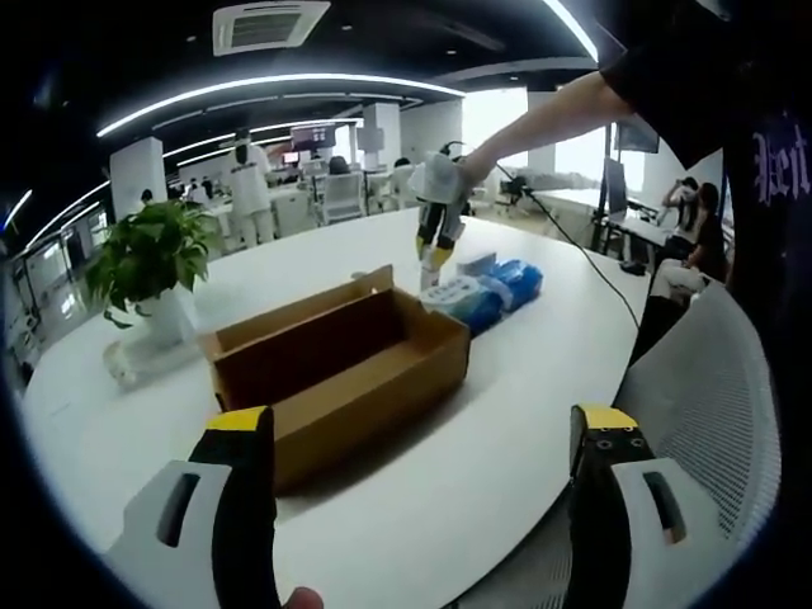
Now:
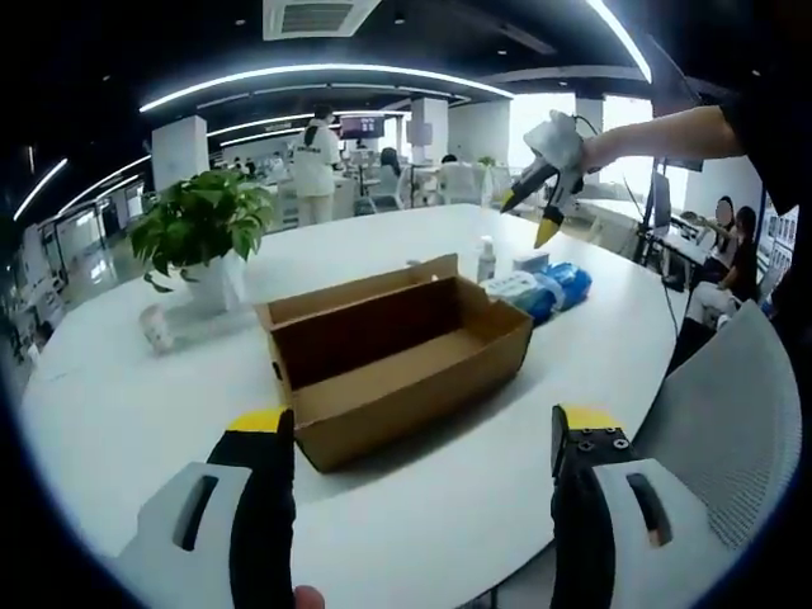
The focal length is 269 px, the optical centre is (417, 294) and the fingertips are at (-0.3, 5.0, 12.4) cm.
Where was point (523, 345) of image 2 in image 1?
[464, 353]
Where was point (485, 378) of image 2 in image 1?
[428, 389]
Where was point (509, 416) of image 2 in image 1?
[459, 424]
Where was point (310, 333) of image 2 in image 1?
[254, 358]
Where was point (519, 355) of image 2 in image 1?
[462, 363]
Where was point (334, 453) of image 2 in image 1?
[283, 477]
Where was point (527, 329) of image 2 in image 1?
[464, 337]
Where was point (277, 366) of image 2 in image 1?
[220, 397]
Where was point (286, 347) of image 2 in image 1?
[229, 377]
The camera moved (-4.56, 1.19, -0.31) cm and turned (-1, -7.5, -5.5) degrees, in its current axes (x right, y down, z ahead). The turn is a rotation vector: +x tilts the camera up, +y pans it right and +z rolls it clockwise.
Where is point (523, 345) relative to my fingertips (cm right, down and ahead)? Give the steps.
In image 1: (464, 353)
Lens distortion: too large to triangulate
Estimated depth ≈ 31.7 cm
Right of the camera ≈ 13.4 cm
Down from the camera ≈ 6.5 cm
Offset = (right, down, depth) - fingertips = (13.4, 6.5, 31.7) - (-0.3, 5.0, 12.4) = (13.7, 1.5, 19.3) cm
Would the fingertips close on that exact spot? no
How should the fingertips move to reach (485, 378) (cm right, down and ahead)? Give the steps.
In image 1: (428, 389)
Lens distortion: too large to triangulate
Estimated depth ≈ 29.3 cm
Right of the camera ≈ 7.8 cm
Down from the camera ≈ 9.8 cm
Offset = (right, down, depth) - fingertips = (7.8, 9.8, 29.3) - (-0.3, 5.0, 12.4) = (8.1, 4.8, 16.9) cm
Would the fingertips close on that exact spot? no
